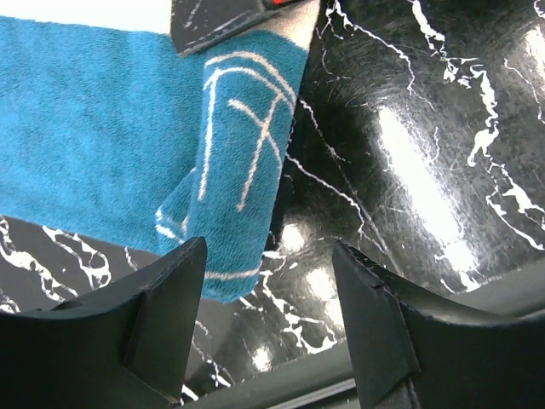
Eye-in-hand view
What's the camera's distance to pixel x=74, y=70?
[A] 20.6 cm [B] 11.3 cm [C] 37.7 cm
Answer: A
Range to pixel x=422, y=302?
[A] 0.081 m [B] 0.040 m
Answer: A
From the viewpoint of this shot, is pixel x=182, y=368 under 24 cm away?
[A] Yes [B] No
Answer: A
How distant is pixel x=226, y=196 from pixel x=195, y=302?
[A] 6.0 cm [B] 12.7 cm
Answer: A
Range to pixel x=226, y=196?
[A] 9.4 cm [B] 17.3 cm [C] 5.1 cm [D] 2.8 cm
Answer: B
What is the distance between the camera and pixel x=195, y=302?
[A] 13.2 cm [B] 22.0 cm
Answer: A
